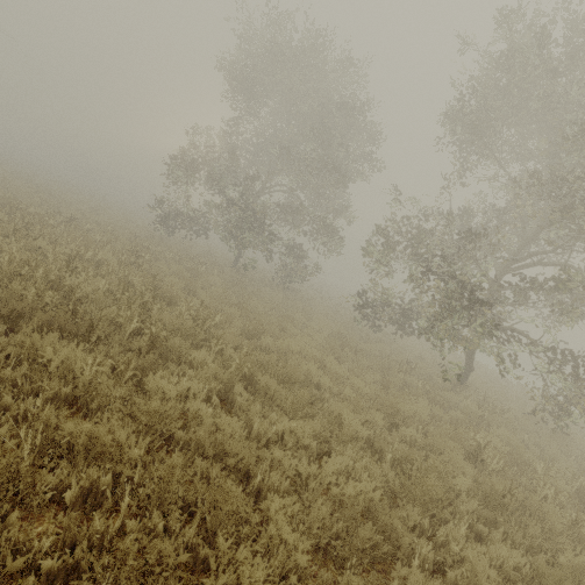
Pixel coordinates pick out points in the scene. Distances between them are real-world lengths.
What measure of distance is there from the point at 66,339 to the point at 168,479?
3355mm

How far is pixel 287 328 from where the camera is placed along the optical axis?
475 inches

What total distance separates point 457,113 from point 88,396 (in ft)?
53.4

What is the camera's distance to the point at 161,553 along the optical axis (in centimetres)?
291

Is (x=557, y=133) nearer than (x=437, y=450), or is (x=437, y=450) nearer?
(x=437, y=450)

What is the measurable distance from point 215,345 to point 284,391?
1831mm

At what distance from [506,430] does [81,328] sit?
1023cm

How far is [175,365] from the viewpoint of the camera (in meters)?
6.64

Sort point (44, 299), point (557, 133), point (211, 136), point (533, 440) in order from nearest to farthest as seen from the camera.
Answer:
point (44, 299)
point (533, 440)
point (557, 133)
point (211, 136)

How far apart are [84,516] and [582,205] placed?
11802 mm

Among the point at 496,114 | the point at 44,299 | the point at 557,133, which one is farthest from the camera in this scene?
the point at 496,114

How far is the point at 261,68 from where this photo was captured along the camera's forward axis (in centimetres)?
1995

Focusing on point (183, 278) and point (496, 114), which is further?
point (496, 114)

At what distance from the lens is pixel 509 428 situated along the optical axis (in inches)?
422

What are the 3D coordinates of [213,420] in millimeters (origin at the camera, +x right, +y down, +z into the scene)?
(-1050, 1711, 5082)

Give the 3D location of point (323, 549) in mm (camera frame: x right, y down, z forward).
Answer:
(345, 2758, 4055)

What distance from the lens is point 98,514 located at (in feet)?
9.59

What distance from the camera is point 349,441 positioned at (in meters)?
6.07

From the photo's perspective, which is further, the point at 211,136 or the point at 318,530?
the point at 211,136

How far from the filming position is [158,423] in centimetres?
448

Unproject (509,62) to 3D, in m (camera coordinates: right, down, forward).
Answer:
(7.70, -8.14, 12.66)

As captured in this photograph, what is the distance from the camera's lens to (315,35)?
18.6 meters
